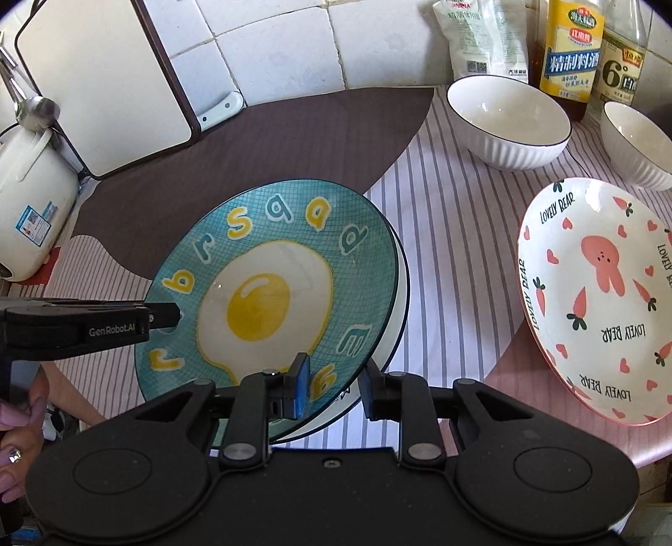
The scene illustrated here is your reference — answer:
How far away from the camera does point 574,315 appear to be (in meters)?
0.175

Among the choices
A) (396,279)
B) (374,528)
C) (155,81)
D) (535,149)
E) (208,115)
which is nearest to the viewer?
(374,528)

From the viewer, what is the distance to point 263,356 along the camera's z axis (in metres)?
0.188

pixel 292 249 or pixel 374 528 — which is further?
pixel 292 249

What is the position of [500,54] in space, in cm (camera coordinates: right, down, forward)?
(19.3, -27.0, 23.8)

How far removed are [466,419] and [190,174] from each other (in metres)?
0.397

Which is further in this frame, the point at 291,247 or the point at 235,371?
the point at 291,247

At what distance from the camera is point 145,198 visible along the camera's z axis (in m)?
0.359

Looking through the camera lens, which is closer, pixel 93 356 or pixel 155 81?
pixel 93 356

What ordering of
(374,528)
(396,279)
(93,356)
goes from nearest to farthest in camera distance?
(374,528) → (396,279) → (93,356)

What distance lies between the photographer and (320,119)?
0.336 m

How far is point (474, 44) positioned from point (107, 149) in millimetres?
557

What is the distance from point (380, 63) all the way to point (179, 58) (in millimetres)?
281

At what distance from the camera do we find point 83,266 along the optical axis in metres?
0.343

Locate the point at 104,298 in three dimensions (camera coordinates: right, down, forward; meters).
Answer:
(-0.270, 0.009, 0.301)

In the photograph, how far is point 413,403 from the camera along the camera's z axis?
0.077m

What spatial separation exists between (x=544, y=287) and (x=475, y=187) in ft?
0.363

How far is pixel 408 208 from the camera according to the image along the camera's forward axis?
252mm

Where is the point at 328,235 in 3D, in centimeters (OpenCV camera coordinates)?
(-0.2, -3.6, 20.1)

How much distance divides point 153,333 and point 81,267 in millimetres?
286

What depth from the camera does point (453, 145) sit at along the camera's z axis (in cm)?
27.5

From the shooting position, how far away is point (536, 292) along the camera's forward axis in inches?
7.11

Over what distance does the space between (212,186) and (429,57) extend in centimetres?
31.8
